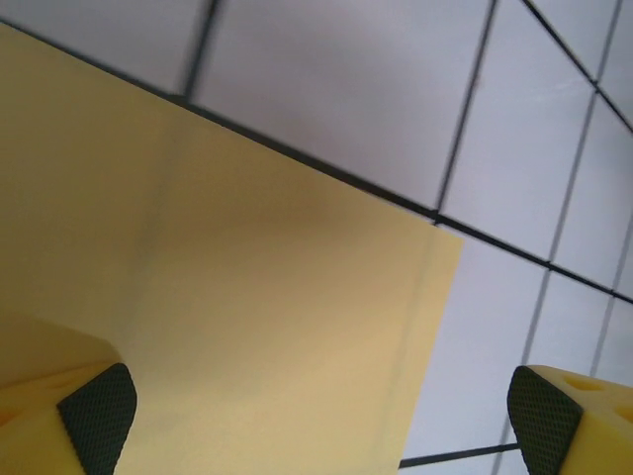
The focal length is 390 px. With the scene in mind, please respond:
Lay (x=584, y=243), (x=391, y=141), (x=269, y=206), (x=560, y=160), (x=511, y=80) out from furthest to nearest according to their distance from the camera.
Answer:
(x=584, y=243), (x=560, y=160), (x=511, y=80), (x=391, y=141), (x=269, y=206)

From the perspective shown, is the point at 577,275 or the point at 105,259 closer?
the point at 105,259

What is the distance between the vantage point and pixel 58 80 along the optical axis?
0.08 metres

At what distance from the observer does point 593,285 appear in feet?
0.80

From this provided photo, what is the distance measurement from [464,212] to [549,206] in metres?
0.07

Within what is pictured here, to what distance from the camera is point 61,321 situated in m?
0.09

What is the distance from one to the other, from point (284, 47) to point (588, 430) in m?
0.11

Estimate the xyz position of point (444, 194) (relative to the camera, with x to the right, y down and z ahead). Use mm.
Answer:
(50, -17, 150)

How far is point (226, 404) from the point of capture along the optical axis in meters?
0.11

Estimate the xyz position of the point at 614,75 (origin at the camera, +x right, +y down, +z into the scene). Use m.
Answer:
(0.169, -0.093, 0.219)

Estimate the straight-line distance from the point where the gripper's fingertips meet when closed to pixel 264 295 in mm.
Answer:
30

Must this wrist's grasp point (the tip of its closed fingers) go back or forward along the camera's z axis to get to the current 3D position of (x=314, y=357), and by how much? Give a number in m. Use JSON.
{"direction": "forward", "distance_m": 0.032}

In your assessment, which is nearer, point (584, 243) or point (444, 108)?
point (444, 108)

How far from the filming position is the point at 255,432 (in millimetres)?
117

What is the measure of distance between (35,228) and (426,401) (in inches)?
5.93

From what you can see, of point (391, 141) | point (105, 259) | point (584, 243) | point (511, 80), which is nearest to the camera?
point (105, 259)

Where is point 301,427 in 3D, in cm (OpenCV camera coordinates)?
(-0.4, 6.1, 12.7)

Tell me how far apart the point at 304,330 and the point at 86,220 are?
0.07m

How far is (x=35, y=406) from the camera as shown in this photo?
71mm

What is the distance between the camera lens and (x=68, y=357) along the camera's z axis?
86 millimetres

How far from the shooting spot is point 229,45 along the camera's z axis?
9.7cm

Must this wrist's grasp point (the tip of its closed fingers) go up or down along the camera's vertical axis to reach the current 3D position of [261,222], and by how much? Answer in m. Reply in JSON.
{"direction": "up", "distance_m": 0.039}

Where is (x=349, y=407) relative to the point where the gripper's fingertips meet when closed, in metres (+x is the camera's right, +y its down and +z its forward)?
(0.011, 0.025, 0.044)

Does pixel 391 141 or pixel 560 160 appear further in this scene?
pixel 560 160

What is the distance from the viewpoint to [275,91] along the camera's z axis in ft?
0.34

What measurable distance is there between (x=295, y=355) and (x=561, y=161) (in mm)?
170

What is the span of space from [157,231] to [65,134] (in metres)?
0.03
